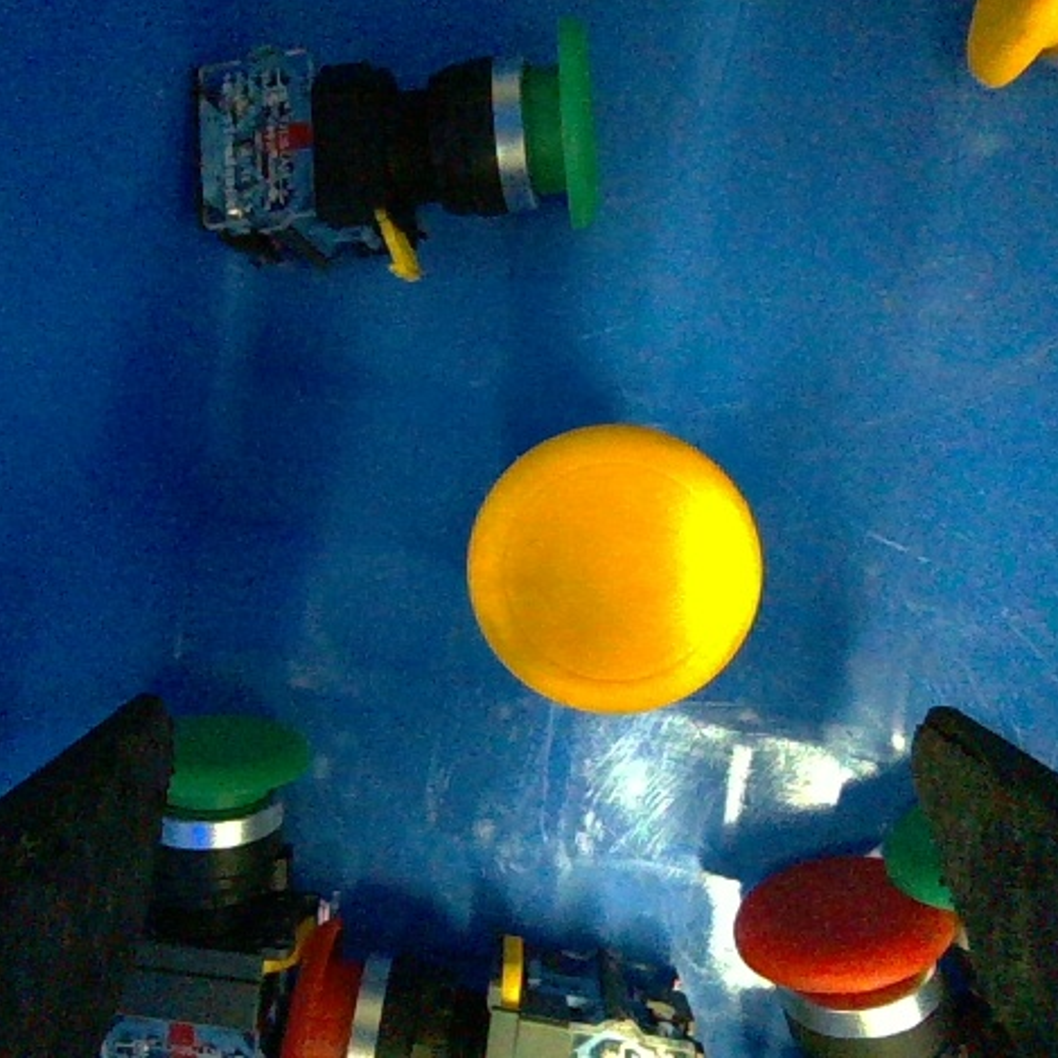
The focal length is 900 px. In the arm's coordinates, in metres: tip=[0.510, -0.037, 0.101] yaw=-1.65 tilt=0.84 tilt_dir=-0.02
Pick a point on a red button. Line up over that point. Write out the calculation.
Red button: at (847, 923)
Going straight down, the gripper lands at: (515, 768)
Error right in the image ≈ 0.059 m
Error up in the image ≈ -0.027 m
Image right, in the arm's axes = (cos(yaw), sin(yaw)) = (cos(-1.65), sin(-1.65)) = (-0.079, -0.997)
Image up, in the arm's axes = (-sin(yaw), cos(yaw)) = (0.997, -0.079)
Move = error right × image right + error up × image up = 0.059 × (-0.079, -0.997) + (-0.027) × (0.997, -0.079) = (-0.032, -0.057) m
New position = tip + move = (0.510, -0.037) + (-0.032, -0.057) = (0.478, -0.094) m
Length of the move = √((-0.032)² + (-0.057)²) = 0.065 m
Lined up already (within 0.02 m)? 0.065 ≥ 0.02, so no
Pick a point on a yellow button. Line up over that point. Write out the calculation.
Yellow button: at (614, 569)
Going straight down, the gripper lands at: (515, 768)
Error right in the image ≈ 0.010 m
Error up in the image ≈ 0.020 m
Image right, in the arm's axes = (cos(yaw), sin(yaw)) = (cos(-1.65), sin(-1.65)) = (-0.079, -0.997)
Image up, in the arm's axes = (-sin(yaw), cos(yaw)) = (0.997, -0.079)
Move = error right × image right + error up × image up = 0.010 × (-0.079, -0.997) + 0.020 × (0.997, -0.079) = (0.019, -0.012) m
New position = tip + move = (0.510, -0.037) + (0.019, -0.012) = (0.529, -0.049) m
Length of the move = √(0.019² + (-0.012)²) = 0.022 m
Lined up already (within 0.02 m)? 0.022 ≥ 0.02, so no
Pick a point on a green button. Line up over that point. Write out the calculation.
Green button: at (404, 145)
Going straight down, the gripper lands at: (515, 768)
Error right in the image ≈ -0.021 m
Error up in the image ≈ 0.108 m
Image right, in the arm's axes = (cos(yaw), sin(yaw)) = (cos(-1.65), sin(-1.65)) = (-0.079, -0.997)
Image up, in the arm's axes = (-sin(yaw), cos(yaw)) = (0.997, -0.079)
Move = error right × image right + error up × image up = -0.021 × (-0.079, -0.997) + 0.108 × (0.997, -0.079) = (0.109, 0.012) m
New position = tip + move = (0.510, -0.037) + (0.109, 0.012) = (0.619, -0.025) m
Length of the move = √(0.109² + 0.012²) = 0.110 m
Lined up already (within 0.02 m)? 0.110 ≥ 0.02, so no
